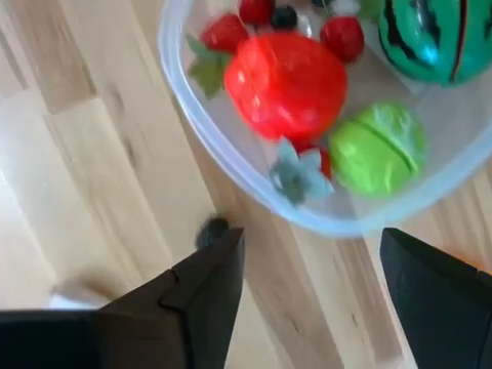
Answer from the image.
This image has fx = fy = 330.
Operator: A horizontal scan of the image sees the striped melon before the tupperware. At which edge, left or right, does the scan finish?
Robot: left
Operator: If a spotlight sweeping sideways lit the tupperware first and then the red apple at (289,84), which way was it moving, right or left?
Robot: left
Operator: If a portrait-mode effect kept the foreground crisp and blurred the background, which of the striped melon or the tupperware would end up sharper?
Robot: the striped melon
Operator: If something is placed just left of the red apple at (289,84) in the picture, is it on the side of the red apple at (289,84) that faces the striped melon?
Robot: no
Operator: Which of the tupperware or the red apple at (289,84) sits with a smaller gap to the image's lower border?
Robot: the tupperware
Operator: If the photo is revealed on screen with a downward wipe, which of the striped melon or the green apple at (378,152) shows up first?
Robot: the striped melon
